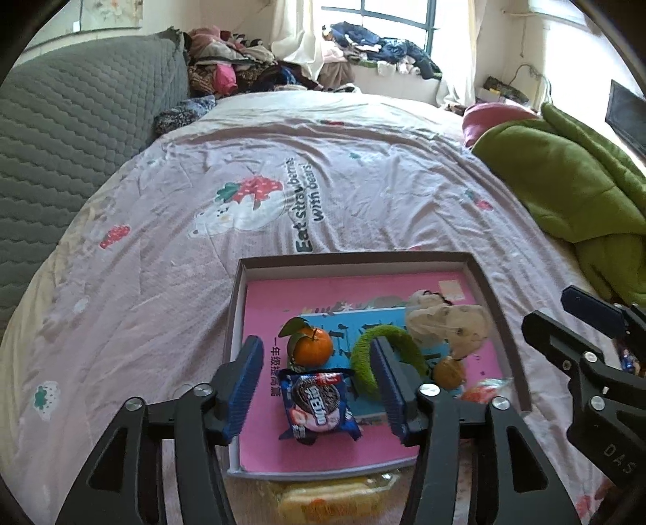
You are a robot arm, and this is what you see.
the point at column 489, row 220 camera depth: 38.0 centimetres
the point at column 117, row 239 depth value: 32.2 centimetres
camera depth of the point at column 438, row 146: 56.6 centimetres
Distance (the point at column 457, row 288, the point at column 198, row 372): 31.6 centimetres
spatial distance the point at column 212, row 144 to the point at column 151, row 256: 39.2 centimetres
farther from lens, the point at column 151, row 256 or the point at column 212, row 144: The point at column 212, row 144
